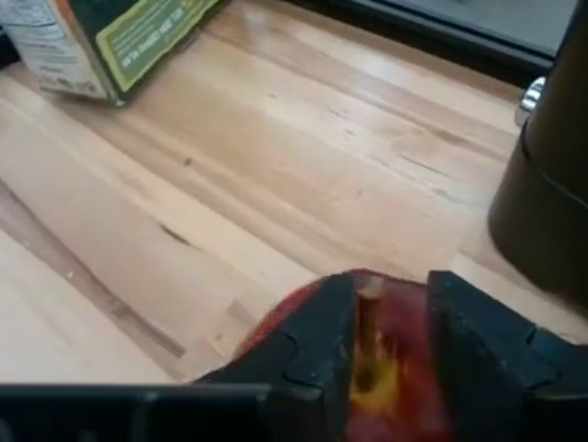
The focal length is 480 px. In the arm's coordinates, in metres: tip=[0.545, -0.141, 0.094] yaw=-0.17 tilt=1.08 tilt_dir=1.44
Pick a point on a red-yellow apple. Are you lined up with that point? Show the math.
Red-yellow apple: at (376, 362)
Where the gripper would land if lowered straight down: (396, 417)
Offset right in the picture ≈ -0.005 m
Offset up in the picture ≈ -0.017 m, after correcting for the viewing angle (in raw pixels, the point is above the landing spot)
Picture right, in the arm's axes = (cos(yaw), sin(yaw)) = (cos(-0.17), sin(-0.17)) = (0.986, -0.169)
Picture up, in the arm's axes = (-sin(yaw), cos(yaw)) = (0.169, 0.986)
Move = offset right × picture right + offset up × picture up = -0.005 × (0.986, -0.169) + (-0.017) × (0.169, 0.986) = (-0.008, -0.016) m
Target = tip + move = (0.545, -0.141) + (-0.008, -0.016) = (0.537, -0.157) m
Length of the move = √((-0.008)² + (-0.016)²) = 0.018 m
Lined up (within 0.02 m)? 0.018 < 0.02, so yes
